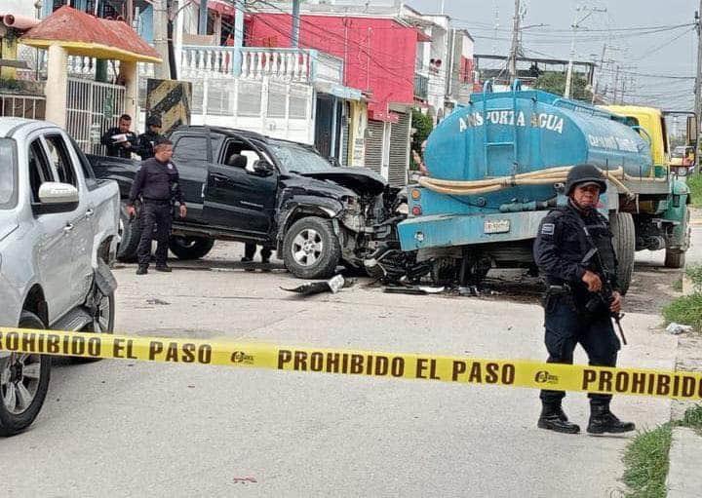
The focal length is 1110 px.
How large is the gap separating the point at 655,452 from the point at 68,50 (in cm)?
1483

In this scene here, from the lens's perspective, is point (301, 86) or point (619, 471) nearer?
point (619, 471)

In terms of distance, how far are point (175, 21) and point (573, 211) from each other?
26063 millimetres

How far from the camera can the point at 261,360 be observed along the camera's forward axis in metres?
5.20

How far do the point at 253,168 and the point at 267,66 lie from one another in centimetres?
1756

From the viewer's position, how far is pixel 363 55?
47.2 meters

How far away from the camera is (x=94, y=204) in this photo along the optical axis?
8617mm

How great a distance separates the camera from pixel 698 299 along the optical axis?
12422 mm

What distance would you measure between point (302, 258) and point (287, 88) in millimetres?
17532

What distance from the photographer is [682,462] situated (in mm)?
5906

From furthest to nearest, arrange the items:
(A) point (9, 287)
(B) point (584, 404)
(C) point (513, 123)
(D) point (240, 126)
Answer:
(D) point (240, 126) > (C) point (513, 123) > (B) point (584, 404) > (A) point (9, 287)

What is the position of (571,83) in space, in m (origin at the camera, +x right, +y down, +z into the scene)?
(15.56, -11.68, 78.50)

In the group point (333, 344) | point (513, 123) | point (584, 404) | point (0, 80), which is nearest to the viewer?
point (584, 404)

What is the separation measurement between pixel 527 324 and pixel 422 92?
43182mm

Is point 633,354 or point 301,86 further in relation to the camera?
point 301,86

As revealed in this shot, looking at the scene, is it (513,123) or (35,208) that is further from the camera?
(513,123)

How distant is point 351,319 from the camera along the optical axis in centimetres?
1174

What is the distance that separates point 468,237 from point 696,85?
54.7m

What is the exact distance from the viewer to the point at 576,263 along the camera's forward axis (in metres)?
6.90

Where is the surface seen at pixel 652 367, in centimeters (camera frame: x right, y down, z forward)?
(260, 102, 959)

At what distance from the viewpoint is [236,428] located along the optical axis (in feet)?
23.0

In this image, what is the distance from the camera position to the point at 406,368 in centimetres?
511

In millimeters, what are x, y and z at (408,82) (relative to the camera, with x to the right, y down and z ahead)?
(2498, -7301, 48781)
